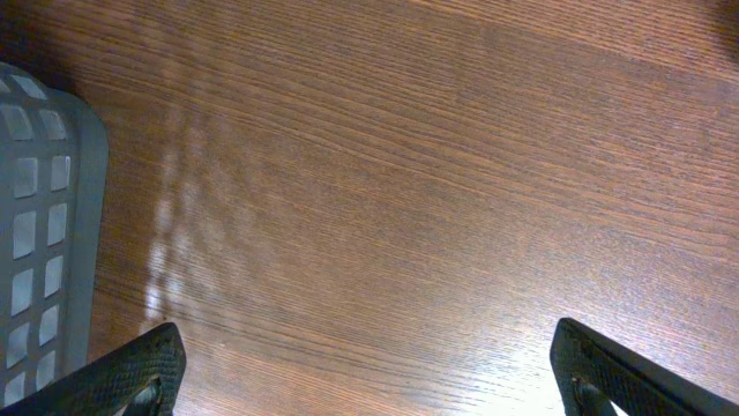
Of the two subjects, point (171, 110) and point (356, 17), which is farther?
point (171, 110)

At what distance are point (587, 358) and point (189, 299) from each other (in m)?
0.290

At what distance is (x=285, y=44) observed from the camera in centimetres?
25.3

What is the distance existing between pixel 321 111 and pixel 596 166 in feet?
0.615

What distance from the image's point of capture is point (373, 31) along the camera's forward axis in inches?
9.65

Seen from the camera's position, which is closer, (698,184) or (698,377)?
(698,184)

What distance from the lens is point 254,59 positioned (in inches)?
10.10

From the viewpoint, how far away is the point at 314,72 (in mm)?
254

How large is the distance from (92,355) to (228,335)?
0.125 meters

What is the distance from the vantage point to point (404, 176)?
0.854ft

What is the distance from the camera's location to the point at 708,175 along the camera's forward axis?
0.239 metres

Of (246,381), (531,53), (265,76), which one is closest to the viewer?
(531,53)

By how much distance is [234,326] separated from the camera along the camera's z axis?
296 mm

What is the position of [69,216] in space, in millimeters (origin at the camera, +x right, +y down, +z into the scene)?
(-199, 5, 246)

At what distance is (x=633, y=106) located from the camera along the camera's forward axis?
23.7 cm

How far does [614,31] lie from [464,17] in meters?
0.092

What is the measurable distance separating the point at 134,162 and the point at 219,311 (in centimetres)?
13.1

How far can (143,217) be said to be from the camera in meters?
0.287

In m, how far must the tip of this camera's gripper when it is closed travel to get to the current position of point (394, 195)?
0.175

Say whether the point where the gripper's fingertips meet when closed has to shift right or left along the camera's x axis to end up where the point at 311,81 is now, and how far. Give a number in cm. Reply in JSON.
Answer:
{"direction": "left", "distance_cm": 3.9}

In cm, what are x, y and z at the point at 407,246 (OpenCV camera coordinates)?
(2.6, 2.7, 27.0)

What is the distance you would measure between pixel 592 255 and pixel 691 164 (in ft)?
0.272

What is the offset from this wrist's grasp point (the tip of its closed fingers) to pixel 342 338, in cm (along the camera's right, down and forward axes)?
(-2.1, 6.5, 19.3)

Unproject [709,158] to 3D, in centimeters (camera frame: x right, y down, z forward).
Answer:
(21.7, -3.2, 23.7)

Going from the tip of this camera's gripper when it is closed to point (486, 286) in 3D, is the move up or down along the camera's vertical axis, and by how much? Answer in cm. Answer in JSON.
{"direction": "down", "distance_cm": 2.2}

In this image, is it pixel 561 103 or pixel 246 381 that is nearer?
pixel 561 103

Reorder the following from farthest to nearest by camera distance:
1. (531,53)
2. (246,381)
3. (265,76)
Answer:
(246,381)
(265,76)
(531,53)
